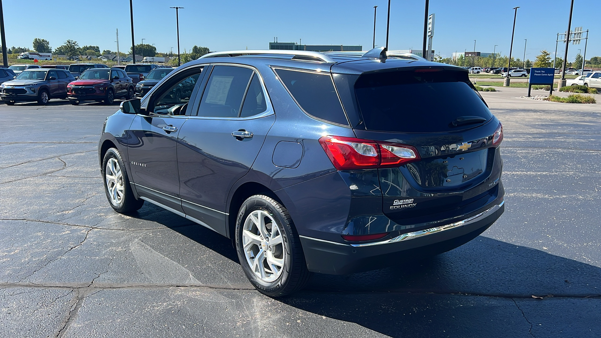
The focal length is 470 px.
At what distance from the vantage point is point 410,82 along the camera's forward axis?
3400 mm

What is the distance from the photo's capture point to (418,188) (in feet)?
10.2

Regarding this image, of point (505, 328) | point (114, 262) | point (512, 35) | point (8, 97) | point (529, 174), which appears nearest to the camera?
point (505, 328)

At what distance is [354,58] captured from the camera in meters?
3.70

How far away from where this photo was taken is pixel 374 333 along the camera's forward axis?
3180 mm

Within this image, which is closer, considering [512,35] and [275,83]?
[275,83]

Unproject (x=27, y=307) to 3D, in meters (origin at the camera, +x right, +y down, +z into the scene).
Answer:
(-2.02, 1.03, 3.49)

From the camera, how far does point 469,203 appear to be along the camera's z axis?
11.5 feet

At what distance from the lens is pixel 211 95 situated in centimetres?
426

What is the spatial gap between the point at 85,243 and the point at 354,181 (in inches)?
125

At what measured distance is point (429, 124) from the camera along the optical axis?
323 centimetres

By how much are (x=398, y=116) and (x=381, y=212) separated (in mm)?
661

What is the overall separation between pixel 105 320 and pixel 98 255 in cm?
131

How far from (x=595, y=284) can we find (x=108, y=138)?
520 cm

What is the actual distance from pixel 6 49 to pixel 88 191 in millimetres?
32900

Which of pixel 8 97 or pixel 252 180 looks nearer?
pixel 252 180

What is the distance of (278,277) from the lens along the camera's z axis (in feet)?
11.6

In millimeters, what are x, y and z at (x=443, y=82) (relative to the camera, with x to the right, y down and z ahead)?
(1094, -664, 3613)

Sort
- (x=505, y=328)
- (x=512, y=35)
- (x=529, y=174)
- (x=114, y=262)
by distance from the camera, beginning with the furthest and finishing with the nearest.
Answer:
1. (x=512, y=35)
2. (x=529, y=174)
3. (x=114, y=262)
4. (x=505, y=328)

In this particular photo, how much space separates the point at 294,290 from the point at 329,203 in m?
0.83

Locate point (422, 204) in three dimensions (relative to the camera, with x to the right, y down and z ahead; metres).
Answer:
(0.82, 0.23, 3.15)

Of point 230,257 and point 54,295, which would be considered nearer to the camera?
point 54,295

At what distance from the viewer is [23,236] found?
195 inches
